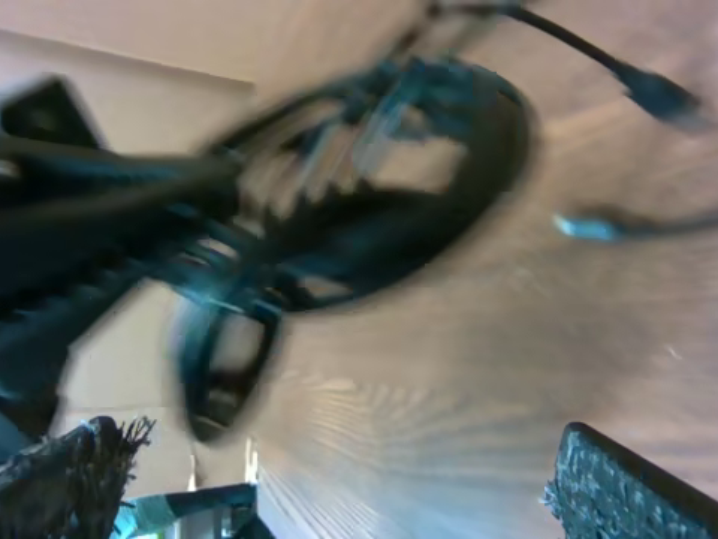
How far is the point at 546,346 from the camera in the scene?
276 millimetres

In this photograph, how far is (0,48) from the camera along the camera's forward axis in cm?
80.4

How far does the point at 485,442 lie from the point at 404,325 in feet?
0.399

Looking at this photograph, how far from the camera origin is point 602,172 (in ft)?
0.806

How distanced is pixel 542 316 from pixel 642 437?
0.259 feet

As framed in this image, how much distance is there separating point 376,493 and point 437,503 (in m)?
0.105

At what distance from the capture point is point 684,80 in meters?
0.210

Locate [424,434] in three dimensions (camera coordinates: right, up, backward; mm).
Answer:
(51, -131, -386)

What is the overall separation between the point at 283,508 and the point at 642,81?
2.305 feet

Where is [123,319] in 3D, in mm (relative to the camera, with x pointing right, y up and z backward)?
(-411, -87, -835)

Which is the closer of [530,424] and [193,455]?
[530,424]

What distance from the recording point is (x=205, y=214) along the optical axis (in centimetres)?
12.6

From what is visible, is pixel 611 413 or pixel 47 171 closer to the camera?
pixel 47 171

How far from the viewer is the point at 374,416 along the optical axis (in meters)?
0.463

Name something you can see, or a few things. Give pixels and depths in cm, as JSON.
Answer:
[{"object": "wooden worktop", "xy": [652, 360], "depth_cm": 22.2}]

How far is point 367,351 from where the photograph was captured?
47.7 cm

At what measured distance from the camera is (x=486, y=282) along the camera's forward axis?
322mm

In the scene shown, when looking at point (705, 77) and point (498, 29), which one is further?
point (498, 29)
